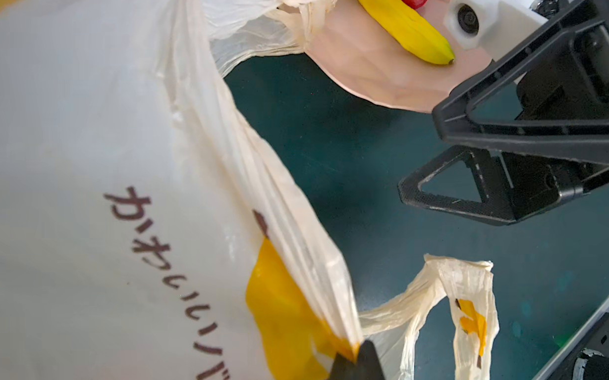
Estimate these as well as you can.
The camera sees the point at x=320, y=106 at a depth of 32.0 centimetres.
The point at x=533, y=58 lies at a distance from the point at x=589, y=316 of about 44.2 centimetres.
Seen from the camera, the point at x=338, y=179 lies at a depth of 31.6 centimetres.
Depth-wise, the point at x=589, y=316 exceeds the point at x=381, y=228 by 8.0 centimetres.
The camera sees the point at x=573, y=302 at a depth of 39.6 centimetres.
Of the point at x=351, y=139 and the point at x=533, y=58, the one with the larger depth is the point at x=351, y=139.
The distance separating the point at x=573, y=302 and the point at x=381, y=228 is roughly 30.8 centimetres.
